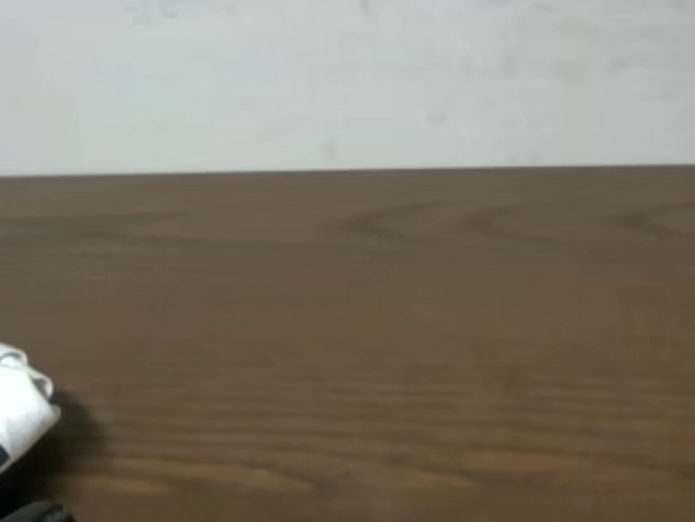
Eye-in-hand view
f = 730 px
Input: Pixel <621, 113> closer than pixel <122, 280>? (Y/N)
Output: N
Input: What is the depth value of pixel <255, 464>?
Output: 0.332 meters
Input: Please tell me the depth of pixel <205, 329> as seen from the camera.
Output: 0.429 meters
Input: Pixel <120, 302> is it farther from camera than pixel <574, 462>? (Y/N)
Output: Y
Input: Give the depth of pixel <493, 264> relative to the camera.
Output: 0.472 meters
